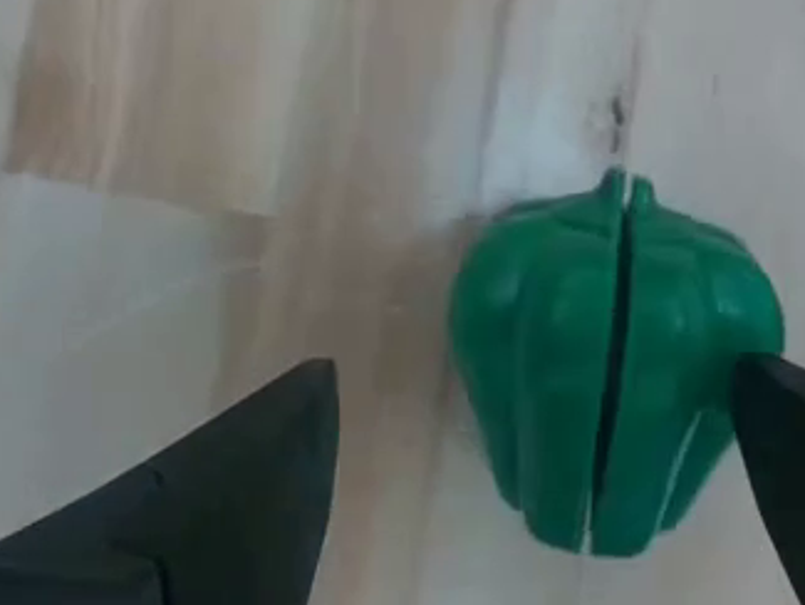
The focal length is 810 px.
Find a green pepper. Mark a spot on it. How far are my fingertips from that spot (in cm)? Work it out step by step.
Where the fingertips would meet: at (538, 385), depth ≈ 10.9 cm
Green pepper: at (615, 301), depth ≈ 11.4 cm
Ahead = object depth - fingertip depth = 11.4 - 10.9 = 0.5 cm
Right of the fingertips ≈ 1.1 cm
Down from the fingertips ≈ -1.1 cm
Distance = sqrt(ahead^2 + right^2 + down^2) = sqrt(0.5^2 + 1.1^2 + (-1.1)^2) = 1.6 cm
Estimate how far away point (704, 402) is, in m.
0.11
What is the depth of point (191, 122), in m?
0.14
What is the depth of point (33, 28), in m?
0.13
